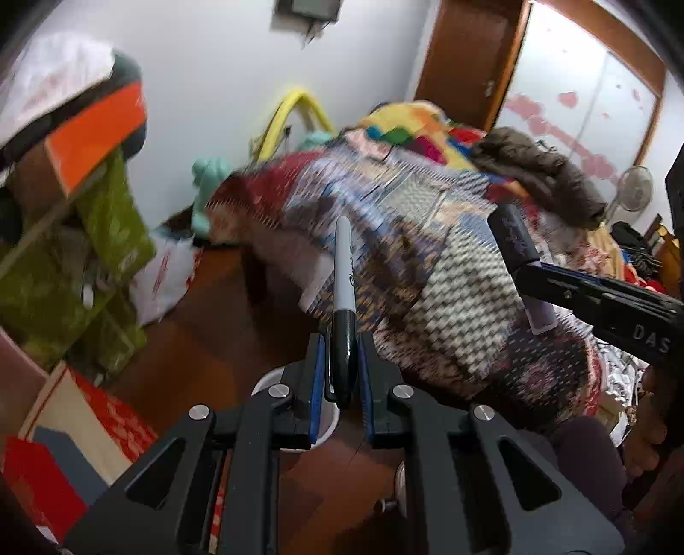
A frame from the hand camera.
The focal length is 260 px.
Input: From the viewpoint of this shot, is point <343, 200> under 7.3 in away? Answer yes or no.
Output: No
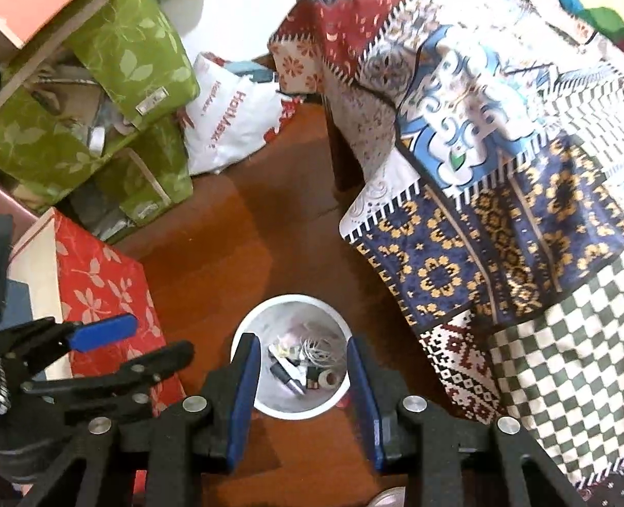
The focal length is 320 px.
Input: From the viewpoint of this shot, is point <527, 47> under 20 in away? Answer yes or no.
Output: Yes
